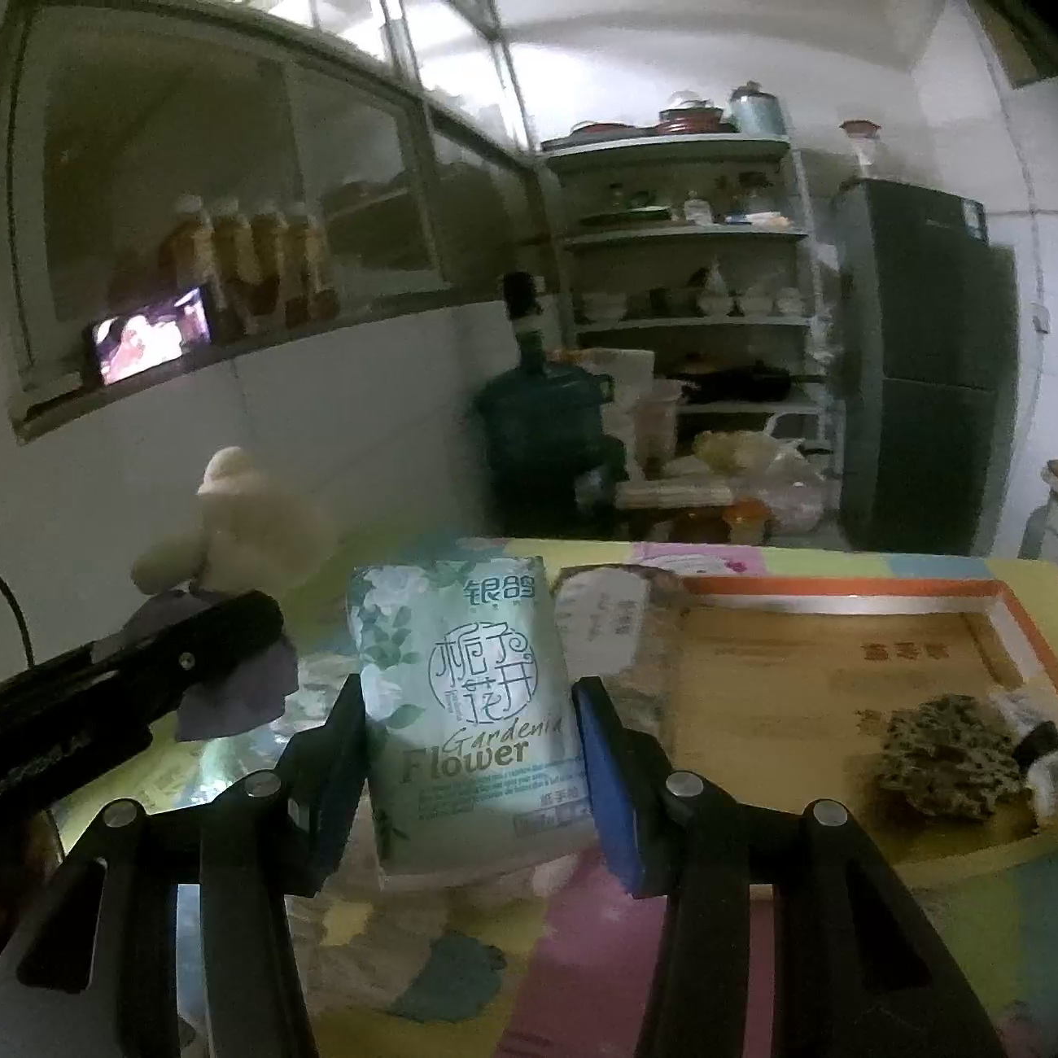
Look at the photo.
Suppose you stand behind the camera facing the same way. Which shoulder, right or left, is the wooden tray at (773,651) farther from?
left
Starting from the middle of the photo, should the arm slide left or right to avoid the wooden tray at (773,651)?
left
